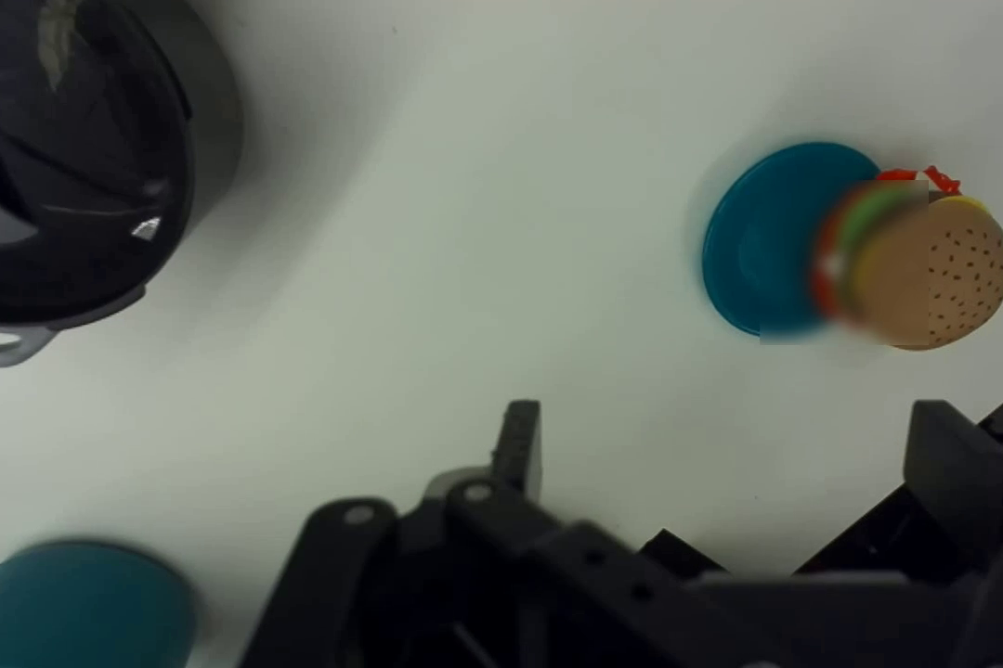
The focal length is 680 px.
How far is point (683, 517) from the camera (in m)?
0.418
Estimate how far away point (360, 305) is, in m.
0.318
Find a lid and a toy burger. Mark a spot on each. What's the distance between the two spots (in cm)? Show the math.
Lid: at (89, 119), depth ≈ 18.0 cm
Toy burger: at (890, 263), depth ≈ 28.0 cm
Difference in the image plane ≈ 25.7 cm
Depth difference = 28.0 − 18.0 = 10.0 cm
Straight-line distance = √(difference in the image plane² + depth difference²) = √(25.7² + 10.0²) = 27.6 cm
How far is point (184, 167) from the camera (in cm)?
19.4
